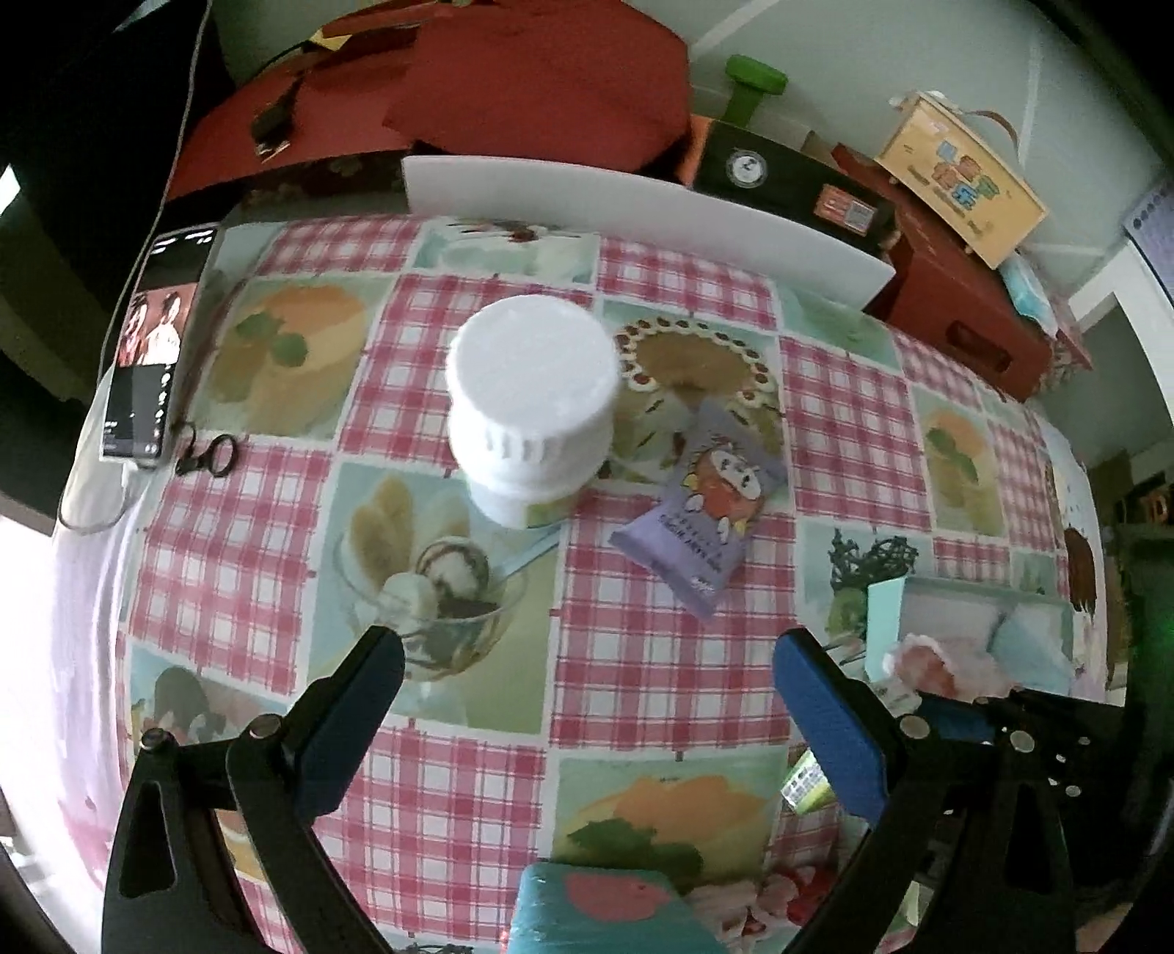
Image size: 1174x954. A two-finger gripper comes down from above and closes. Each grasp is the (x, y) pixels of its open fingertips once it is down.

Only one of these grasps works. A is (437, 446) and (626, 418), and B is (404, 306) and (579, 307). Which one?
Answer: A

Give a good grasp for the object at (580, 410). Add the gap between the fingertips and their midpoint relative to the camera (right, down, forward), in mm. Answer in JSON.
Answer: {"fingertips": [[426, 413], [638, 422]], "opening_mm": 72, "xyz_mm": [-18, -29, 146]}

